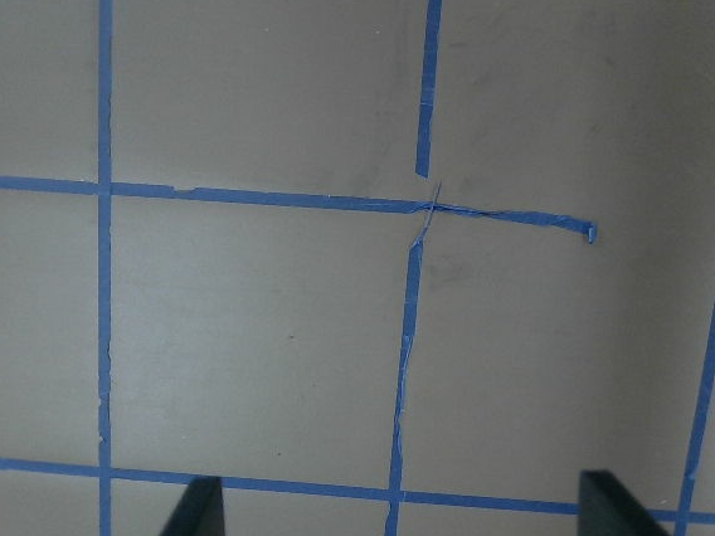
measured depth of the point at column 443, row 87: 435 mm.
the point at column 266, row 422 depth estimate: 480 mm.
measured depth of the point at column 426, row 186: 447 mm.
